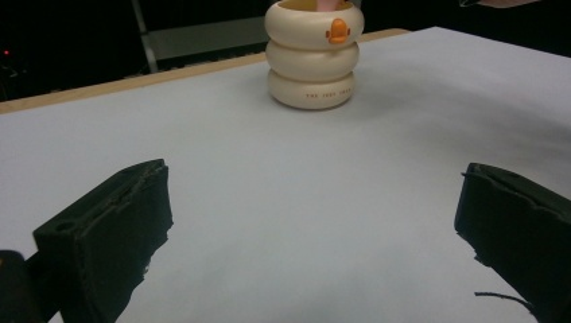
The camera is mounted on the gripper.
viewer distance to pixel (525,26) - 71 cm
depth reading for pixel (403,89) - 37 cm
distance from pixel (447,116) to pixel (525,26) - 64 cm
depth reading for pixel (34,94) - 139 cm
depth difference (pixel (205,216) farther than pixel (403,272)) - 3 cm
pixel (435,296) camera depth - 16 cm
